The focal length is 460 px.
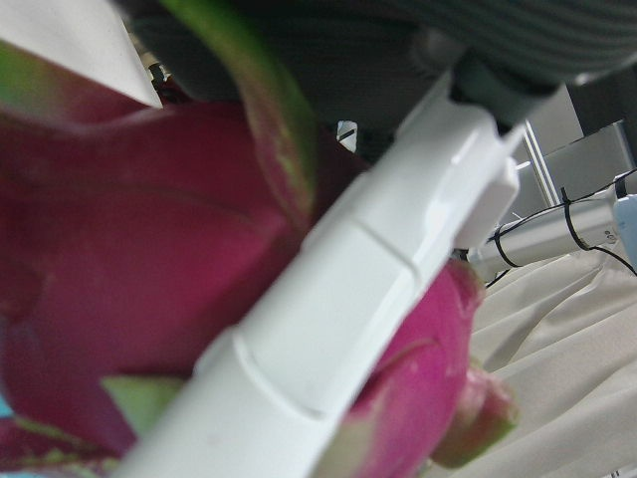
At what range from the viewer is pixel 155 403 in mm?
70

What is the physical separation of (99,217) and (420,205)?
0.167ft

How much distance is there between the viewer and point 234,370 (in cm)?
5.9

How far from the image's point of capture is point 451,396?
0.09m

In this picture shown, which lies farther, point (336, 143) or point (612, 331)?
point (612, 331)

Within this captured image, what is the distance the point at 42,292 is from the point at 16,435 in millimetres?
28

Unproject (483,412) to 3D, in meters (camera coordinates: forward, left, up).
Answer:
(0.099, -0.035, -0.038)

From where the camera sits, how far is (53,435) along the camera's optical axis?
0.268ft

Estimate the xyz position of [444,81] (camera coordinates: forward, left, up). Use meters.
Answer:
(0.076, -0.021, 0.026)

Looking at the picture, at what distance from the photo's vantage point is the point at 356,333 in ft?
0.20

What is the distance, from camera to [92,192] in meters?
0.08

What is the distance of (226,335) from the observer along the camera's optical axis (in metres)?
0.06

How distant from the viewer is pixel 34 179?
8.0 cm

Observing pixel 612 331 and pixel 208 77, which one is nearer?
pixel 208 77

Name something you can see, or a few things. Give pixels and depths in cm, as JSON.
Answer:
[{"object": "pink skin", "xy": [118, 259], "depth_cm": 7.2}]

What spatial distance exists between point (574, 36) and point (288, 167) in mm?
45

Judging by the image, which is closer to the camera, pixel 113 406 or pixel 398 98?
pixel 113 406
